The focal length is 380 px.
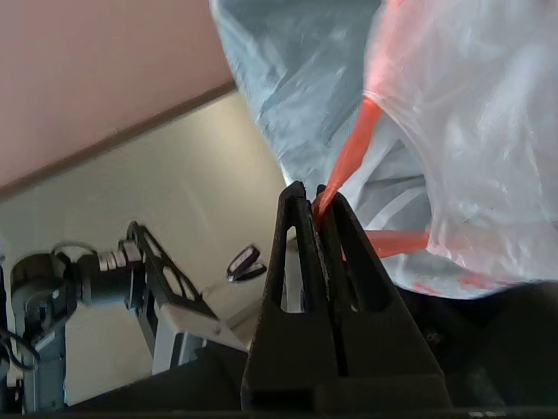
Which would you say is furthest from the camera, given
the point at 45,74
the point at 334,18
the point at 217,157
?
the point at 217,157

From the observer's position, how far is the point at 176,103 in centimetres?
73.3

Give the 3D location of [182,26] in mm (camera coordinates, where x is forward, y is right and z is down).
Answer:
(675, -174, -331)

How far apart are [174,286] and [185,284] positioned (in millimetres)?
16

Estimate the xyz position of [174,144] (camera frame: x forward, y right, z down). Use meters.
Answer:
(0.849, -0.236, -0.147)

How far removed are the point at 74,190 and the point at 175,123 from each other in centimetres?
25.3

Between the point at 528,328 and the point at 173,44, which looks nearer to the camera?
the point at 528,328

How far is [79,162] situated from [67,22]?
268 mm

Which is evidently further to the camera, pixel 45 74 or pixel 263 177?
pixel 263 177

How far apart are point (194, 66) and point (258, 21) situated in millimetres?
494

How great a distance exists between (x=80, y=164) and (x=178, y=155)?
0.669 feet

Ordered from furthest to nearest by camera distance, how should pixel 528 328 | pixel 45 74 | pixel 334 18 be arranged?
pixel 45 74
pixel 528 328
pixel 334 18

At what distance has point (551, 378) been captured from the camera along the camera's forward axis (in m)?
0.45

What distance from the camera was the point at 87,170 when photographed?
0.78 meters

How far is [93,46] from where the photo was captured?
2.034 feet

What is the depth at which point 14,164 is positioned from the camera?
2.124 feet

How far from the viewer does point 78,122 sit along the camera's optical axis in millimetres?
659

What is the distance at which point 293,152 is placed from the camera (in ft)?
1.02

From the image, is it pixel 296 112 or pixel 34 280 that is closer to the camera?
pixel 296 112

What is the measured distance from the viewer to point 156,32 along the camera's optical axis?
658 millimetres

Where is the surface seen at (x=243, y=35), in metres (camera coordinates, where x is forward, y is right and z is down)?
(0.268, -0.026, -0.125)

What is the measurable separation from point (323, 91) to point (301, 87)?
0.02 meters

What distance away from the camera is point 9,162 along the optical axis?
64.2cm
